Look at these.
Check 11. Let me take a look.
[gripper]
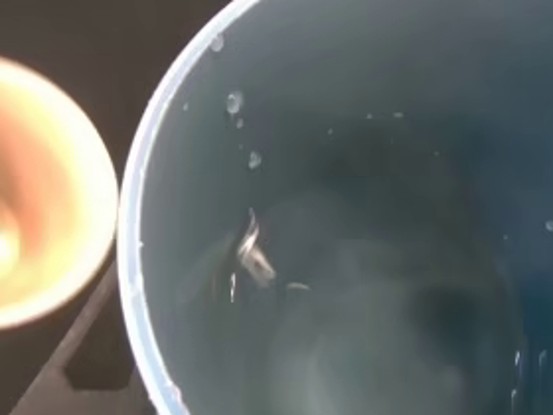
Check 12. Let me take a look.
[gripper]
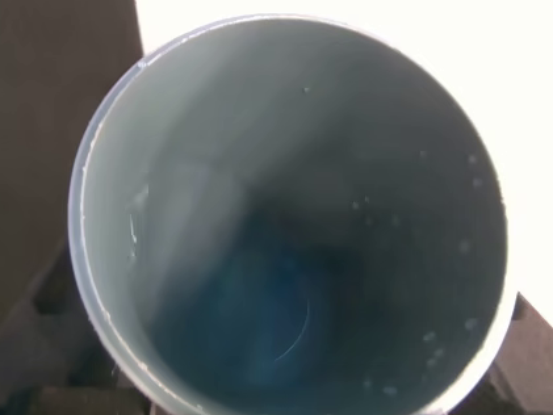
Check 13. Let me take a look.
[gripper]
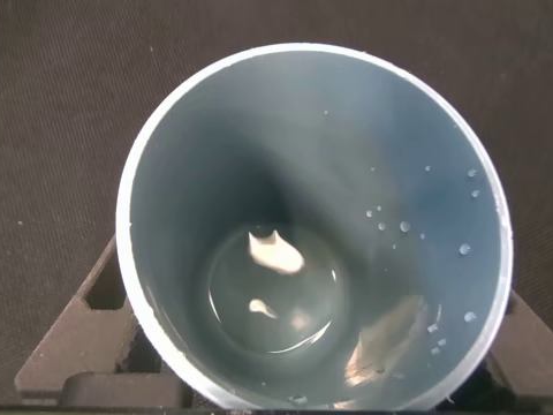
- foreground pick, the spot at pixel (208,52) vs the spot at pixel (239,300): The spot at pixel (239,300).
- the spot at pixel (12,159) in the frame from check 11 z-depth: 0.27 meters.
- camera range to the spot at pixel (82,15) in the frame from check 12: 0.30 meters.
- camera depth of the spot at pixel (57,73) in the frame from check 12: 0.28 meters.
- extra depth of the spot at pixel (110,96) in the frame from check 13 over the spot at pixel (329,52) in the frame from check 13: 0.09 meters.
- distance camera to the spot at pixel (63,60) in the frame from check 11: 0.32 meters.
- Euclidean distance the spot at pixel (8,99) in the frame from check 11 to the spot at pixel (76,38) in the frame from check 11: 0.11 meters.
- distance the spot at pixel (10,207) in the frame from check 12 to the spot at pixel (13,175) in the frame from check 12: 0.02 meters.
